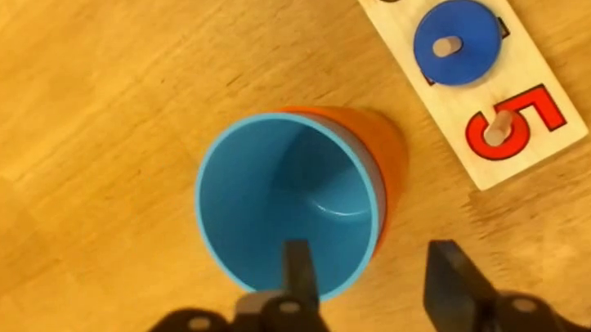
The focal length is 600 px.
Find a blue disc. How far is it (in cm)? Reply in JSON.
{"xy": [462, 19], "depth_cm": 26.5}
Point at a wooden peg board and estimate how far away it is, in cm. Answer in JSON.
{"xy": [520, 88], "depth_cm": 27.2}
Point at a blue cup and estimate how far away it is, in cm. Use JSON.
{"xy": [288, 185], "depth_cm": 32.6}
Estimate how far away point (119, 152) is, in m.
0.389
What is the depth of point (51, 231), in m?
0.434
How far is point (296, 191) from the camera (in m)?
0.329
